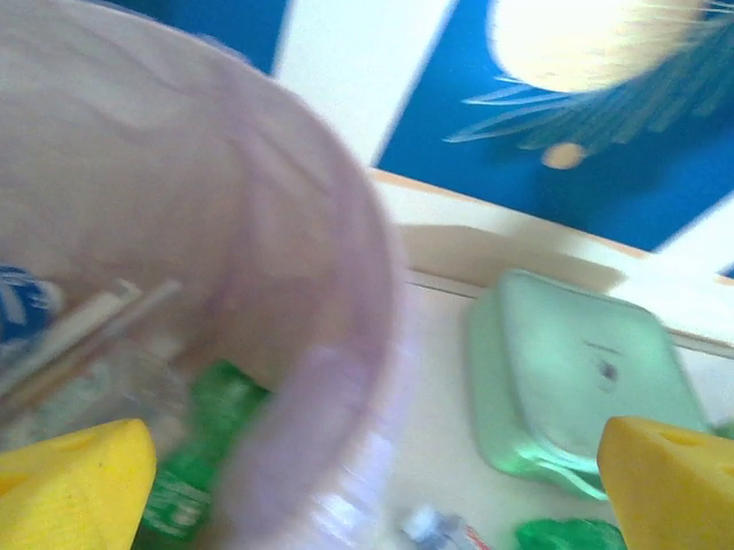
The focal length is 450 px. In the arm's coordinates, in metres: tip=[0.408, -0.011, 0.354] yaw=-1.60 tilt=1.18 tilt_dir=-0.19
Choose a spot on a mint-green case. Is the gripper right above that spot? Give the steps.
Mint-green case: at (574, 379)
Going straight down, the gripper lands at: (317, 494)
Offset right in the image ≈ 0.324 m
Offset up in the image ≈ 0.189 m
Image right, in the arm's axes = (cos(yaw), sin(yaw)) = (cos(-1.60), sin(-1.60)) = (-0.029, -1.000)
Image up, in the arm's axes = (-sin(yaw), cos(yaw)) = (1.000, -0.029)
Move = offset right * image right + offset up * image up = 0.324 * (-0.029, -1.000) + 0.189 * (1.000, -0.029) = (0.180, -0.329) m
Target = tip + move = (0.408, -0.011) + (0.180, -0.329) = (0.588, -0.340) m
Length of the move = sqrt(0.180^2 + (-0.329)^2) = 0.375 m
Lined up (within 0.02 m)? 0.375 >= 0.02, so no
